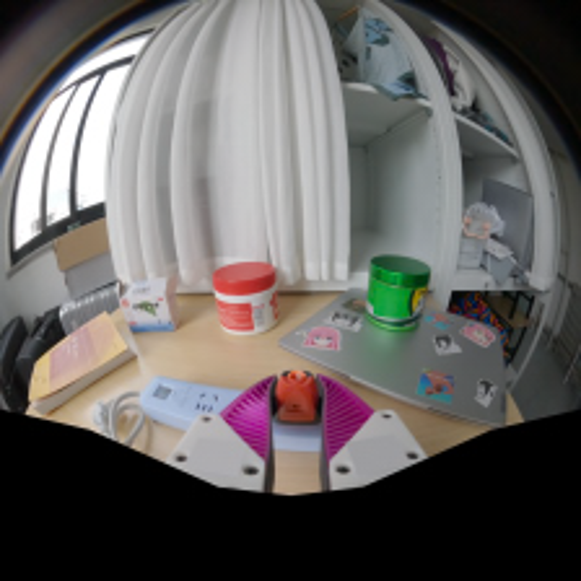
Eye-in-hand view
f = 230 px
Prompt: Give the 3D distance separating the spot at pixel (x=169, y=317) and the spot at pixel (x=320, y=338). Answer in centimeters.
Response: roughly 24.1 centimeters

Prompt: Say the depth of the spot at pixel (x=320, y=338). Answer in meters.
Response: roughly 0.289 meters

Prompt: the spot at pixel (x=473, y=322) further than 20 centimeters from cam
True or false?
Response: true

